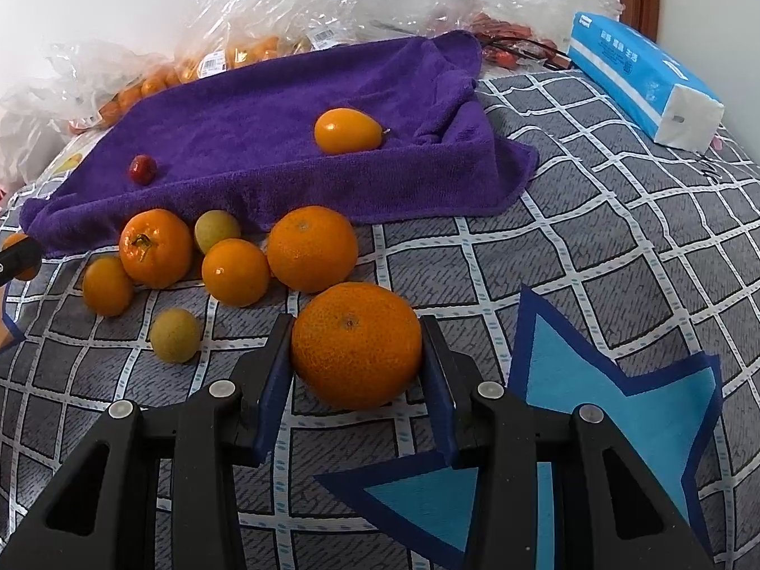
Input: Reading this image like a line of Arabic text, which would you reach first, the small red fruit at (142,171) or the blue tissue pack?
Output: the blue tissue pack
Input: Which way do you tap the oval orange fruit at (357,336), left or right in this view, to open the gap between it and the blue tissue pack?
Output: left
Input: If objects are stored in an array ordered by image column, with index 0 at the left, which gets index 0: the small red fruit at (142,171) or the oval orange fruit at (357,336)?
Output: the small red fruit
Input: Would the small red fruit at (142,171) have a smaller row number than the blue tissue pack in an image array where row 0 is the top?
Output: no
